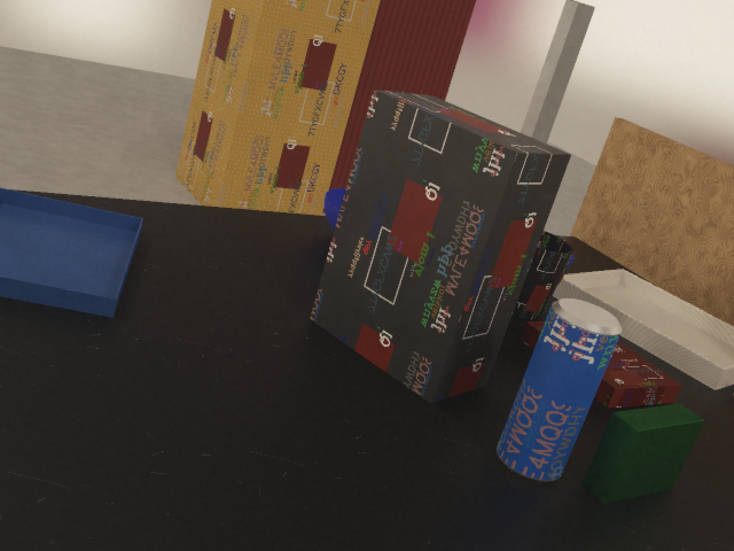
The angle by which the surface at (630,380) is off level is 0 deg.
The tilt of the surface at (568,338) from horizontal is 90 deg.
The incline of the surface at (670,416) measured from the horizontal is 0 deg.
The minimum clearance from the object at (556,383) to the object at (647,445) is 17 mm.
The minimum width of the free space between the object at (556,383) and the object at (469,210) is 68 mm.
